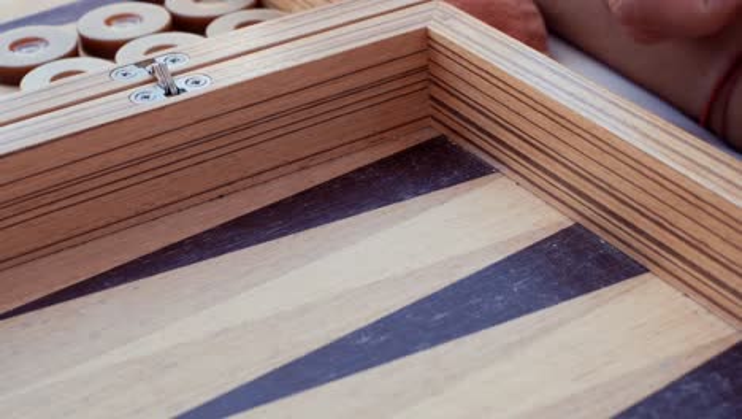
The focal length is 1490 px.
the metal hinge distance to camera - 16.5 in.
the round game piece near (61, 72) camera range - 19.0 in.
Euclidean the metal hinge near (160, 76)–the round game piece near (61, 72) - 3.0 in.
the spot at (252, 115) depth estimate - 16.7 in.
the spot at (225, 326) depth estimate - 15.4 in.
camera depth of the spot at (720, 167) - 15.0 in.
